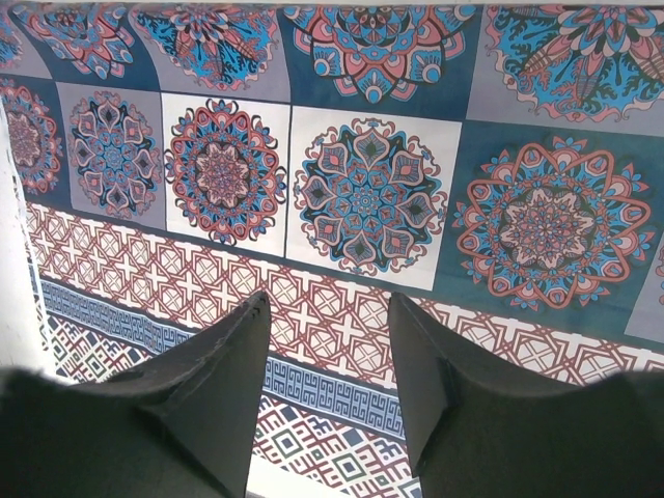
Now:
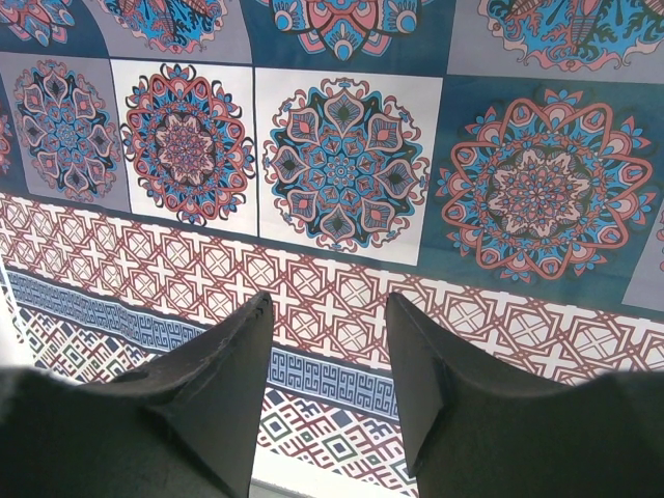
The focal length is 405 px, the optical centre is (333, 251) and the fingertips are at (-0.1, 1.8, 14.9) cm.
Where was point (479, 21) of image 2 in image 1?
[496, 76]
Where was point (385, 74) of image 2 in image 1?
[410, 116]
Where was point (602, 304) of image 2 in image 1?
[605, 333]
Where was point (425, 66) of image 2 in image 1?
[447, 112]
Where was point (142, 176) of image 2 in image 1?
[180, 197]
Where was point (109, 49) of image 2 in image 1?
[161, 84]
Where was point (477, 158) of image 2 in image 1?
[491, 194]
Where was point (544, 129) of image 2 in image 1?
[552, 171]
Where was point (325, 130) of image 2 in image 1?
[353, 163]
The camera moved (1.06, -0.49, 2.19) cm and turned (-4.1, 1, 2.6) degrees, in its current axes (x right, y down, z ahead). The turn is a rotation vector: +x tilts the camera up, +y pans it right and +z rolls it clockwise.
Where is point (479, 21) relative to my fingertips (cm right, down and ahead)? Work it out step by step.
Match in image 1: (496, 76)
Lens distortion: small, but there's too little parallax to triangulate reliably
Depth ≈ 20.1 cm
Right of the camera ≈ 7.4 cm
Down from the camera ≈ -11.6 cm
From the fingertips = (right, down, depth) - fingertips = (7.4, -11.6, 20.1) - (-0.1, 1.8, 14.9) = (7.5, -13.4, 5.2) cm
Between the fingers? no
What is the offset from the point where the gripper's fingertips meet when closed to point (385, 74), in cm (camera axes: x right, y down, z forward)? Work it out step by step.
Match in image 1: (410, 116)
Lens distortion: small
Corrected for the turn = (410, 116) rotated by (4.1, -1, -2.6) degrees = (398, 80)
Parallax in x = 398 - 385 = 13 px
Pixels from centre = 398 - 333 = 65 px
Depth = (focal length · move right - pixels from centre · move ahead) / parallax = (405 · 1.06 - 65 · 2.19) / 13 = (429.3 - 142.35) / 13 = 286.95 / 13 = 22.1 cm
Right of the camera = (x - centre x) · depth / focal length = (385 - 333) · 22.1 / 405 = 2.8 cm
Down from the camera = (y - centre y) · depth / focal length = (74 - 251) · 22.1 / 405 = -9.7 cm
From the fingertips = (right, down, depth) - fingertips = (2.8, -9.7, 22.1) - (-0.1, 1.8, 14.9) = (2.9, -11.5, 7.2) cm
Between the fingers? no
